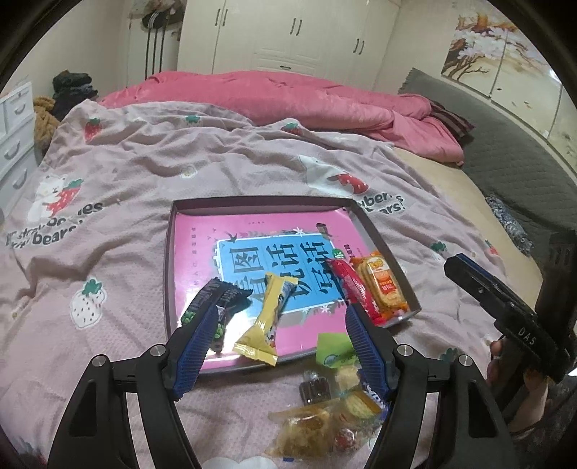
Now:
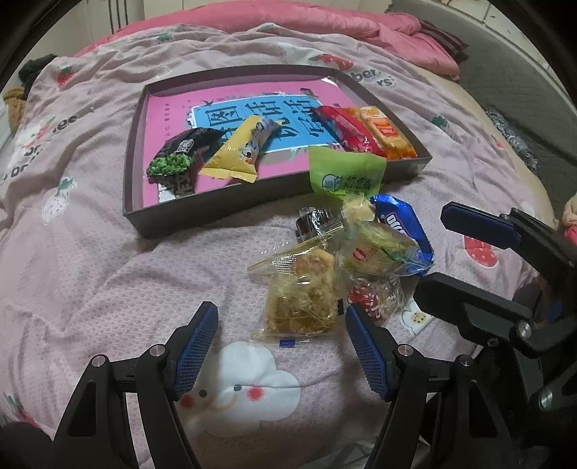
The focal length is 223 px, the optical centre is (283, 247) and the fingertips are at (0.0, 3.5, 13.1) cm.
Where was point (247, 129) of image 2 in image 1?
[271, 309]
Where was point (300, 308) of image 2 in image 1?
[301, 446]
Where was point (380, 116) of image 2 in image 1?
[383, 268]
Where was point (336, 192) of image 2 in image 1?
[333, 365]
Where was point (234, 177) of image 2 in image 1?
[260, 359]
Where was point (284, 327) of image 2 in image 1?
[288, 453]
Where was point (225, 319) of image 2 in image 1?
[245, 443]
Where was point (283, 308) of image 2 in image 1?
[289, 444]
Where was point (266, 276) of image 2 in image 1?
[277, 419]
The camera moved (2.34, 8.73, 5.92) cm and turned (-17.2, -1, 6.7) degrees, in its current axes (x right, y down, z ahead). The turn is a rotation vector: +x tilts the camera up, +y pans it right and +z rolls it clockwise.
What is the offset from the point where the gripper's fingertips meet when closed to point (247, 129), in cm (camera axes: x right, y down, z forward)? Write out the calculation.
In image 1: (271, 309)
Lens distortion: too large to triangulate
Depth by eye ~ 15.5 cm
Right of the camera ~ -2.9 cm
Down from the camera ~ -9.1 cm
From the fingertips = (right, down, depth) - fingertips = (-2.9, -9.1, 15.5) - (0.0, 3.5, 13.1) = (-2.9, -12.6, 2.4) cm
Between the fingers? no
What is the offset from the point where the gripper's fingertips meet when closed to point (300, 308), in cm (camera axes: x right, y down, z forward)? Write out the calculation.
In image 1: (301, 446)
Lens distortion: too large to triangulate
Depth by eye ~ 12.0 cm
Right of the camera = (x - centre x) * depth / focal length = (300 - 283) * 12.0 / 223 = 0.9 cm
Down from the camera = (y - centre y) * depth / focal length = (308 - 247) * 12.0 / 223 = 3.3 cm
From the fingertips = (right, down, depth) - fingertips = (0.9, 3.3, 12.0) - (0.0, 3.5, 13.1) = (0.9, -0.2, -1.1) cm
Between the fingers? yes
